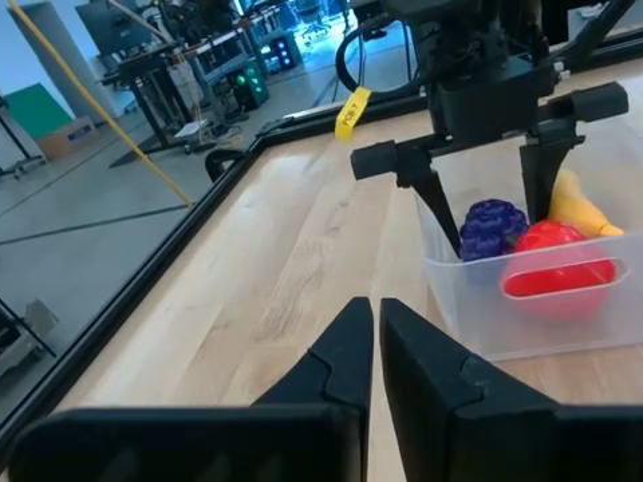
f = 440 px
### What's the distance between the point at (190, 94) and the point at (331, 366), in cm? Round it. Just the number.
400

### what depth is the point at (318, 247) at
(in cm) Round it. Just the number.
43

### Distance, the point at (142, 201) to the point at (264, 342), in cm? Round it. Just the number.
330

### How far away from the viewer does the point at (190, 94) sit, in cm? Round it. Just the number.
370

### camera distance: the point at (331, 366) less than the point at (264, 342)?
yes

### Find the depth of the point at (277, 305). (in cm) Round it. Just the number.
37

